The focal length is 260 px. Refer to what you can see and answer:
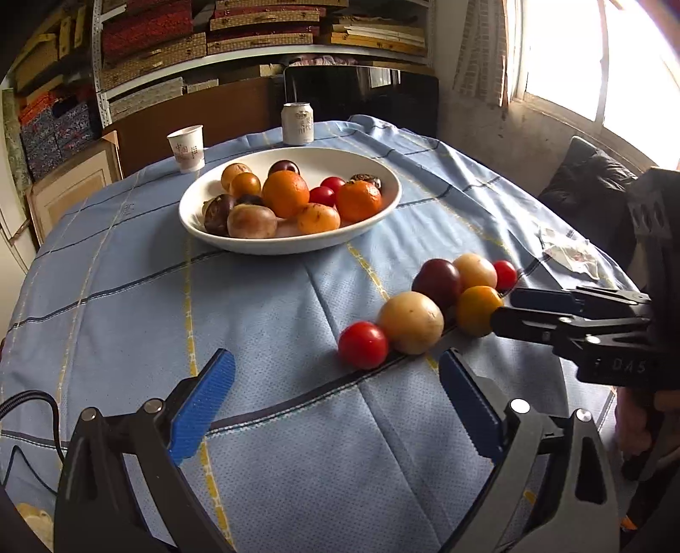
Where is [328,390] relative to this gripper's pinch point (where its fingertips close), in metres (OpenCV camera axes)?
(-0.005, 0.033, 0.020)

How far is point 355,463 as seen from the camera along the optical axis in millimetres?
117

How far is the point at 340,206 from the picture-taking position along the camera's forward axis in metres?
0.249

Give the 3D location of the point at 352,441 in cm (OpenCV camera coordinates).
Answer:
(0.9, 9.0, 12.7)

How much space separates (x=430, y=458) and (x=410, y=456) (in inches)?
0.47

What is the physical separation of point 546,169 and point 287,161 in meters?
1.418

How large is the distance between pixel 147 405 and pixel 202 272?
0.582 feet

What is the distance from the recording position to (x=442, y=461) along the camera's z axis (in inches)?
4.44

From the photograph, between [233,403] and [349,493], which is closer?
[349,493]

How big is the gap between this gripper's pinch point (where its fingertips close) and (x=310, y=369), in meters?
0.041

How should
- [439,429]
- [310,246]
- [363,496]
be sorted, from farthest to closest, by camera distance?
[310,246], [439,429], [363,496]

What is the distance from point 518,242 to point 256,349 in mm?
297

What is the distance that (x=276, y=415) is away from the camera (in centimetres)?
13.8

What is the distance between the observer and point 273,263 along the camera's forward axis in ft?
0.752

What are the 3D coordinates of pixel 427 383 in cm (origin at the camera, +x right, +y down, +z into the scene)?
(5.9, 6.6, 15.2)

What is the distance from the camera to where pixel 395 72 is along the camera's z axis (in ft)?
3.577

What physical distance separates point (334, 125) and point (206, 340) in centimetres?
60.8

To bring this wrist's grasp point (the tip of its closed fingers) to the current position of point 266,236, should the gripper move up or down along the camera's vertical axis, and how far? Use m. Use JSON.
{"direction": "up", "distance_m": 0.072}

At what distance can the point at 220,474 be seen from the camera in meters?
0.107

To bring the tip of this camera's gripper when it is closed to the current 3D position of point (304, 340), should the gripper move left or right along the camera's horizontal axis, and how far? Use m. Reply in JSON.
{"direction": "left", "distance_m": 0.022}

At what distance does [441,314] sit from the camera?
0.164m

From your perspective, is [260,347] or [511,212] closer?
[260,347]

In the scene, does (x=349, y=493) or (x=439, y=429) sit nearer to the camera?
(x=349, y=493)

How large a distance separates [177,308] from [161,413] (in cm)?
15.5

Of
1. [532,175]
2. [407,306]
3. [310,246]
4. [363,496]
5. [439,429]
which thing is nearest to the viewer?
[363,496]

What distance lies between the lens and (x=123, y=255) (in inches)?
9.53

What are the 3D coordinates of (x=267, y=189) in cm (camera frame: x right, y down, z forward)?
(-6.5, -8.5, 22.9)
